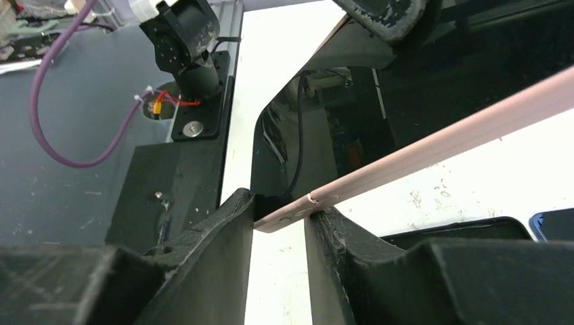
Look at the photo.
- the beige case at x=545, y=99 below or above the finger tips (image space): Above.
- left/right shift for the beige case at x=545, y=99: 5.4 cm right.
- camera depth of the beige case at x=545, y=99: 5.7 cm.
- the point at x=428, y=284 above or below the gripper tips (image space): Below.
